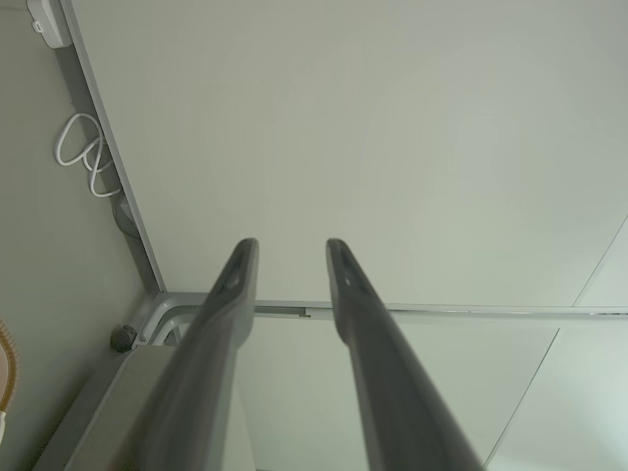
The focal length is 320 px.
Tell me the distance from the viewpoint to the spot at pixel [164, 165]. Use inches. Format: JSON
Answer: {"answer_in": 28.0}
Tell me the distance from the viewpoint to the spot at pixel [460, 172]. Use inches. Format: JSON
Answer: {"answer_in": 27.7}
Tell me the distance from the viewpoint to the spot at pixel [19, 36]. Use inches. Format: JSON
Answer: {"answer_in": 20.2}
